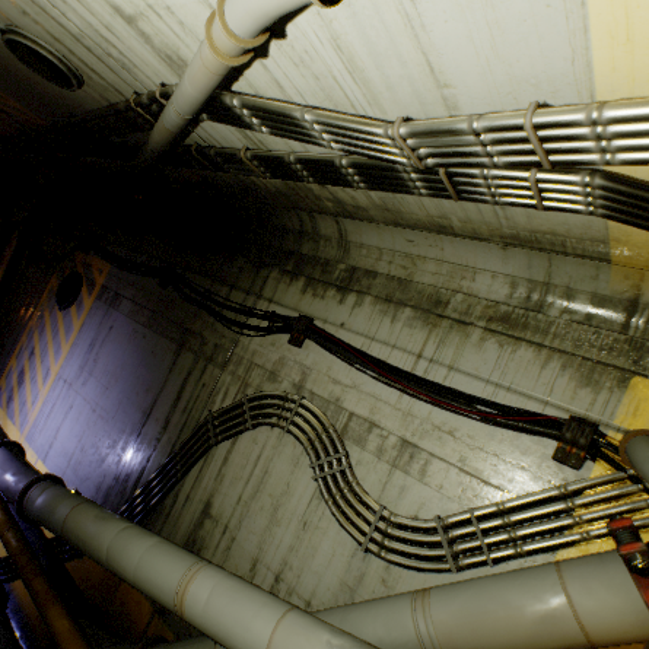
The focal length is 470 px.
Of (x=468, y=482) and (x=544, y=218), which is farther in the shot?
(x=468, y=482)

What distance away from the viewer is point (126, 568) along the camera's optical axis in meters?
4.32

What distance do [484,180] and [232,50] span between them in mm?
1845

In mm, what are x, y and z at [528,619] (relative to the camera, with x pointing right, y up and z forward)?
(1285, -1890, 3144)

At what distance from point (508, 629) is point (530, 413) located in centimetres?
167

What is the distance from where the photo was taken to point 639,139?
7.82ft

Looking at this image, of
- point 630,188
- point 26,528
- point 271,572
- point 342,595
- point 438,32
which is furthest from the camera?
point 26,528

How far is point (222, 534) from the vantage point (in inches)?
211

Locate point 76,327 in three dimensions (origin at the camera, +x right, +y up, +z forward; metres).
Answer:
(-4.77, -0.06, 8.47)

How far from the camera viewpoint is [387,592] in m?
4.29

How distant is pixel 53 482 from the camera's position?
5717 mm

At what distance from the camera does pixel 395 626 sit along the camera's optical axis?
3.49 m

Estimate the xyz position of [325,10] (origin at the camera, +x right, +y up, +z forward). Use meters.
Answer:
(-0.01, 1.68, 2.52)

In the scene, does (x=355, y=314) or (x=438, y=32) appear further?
(x=355, y=314)

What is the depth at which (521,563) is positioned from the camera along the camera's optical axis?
3900mm

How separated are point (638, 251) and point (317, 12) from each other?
109 inches

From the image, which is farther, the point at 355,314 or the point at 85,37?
the point at 355,314

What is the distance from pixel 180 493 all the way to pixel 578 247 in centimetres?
515

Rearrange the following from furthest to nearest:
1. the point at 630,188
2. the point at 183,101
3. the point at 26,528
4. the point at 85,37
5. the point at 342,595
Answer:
the point at 26,528
the point at 342,595
the point at 85,37
the point at 183,101
the point at 630,188

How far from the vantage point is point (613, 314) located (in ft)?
13.6

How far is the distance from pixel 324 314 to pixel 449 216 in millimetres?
1947

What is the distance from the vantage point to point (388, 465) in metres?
4.67

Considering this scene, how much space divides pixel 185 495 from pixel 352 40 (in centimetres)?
529
